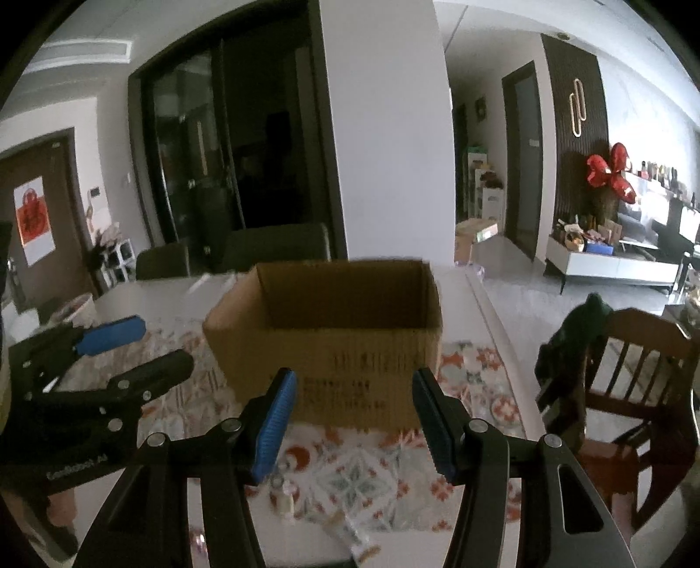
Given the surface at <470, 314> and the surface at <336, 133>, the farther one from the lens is the surface at <336, 133>.
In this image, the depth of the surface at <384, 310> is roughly 0.36 m.
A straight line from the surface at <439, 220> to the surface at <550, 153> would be 1.54 m long.
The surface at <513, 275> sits 2.10 m from the camera.
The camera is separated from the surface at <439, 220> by 1.32 m.
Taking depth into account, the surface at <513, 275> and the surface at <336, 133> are 1.88 m apart.
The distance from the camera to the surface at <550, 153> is 1.60 m.
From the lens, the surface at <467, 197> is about 3.29 m away.
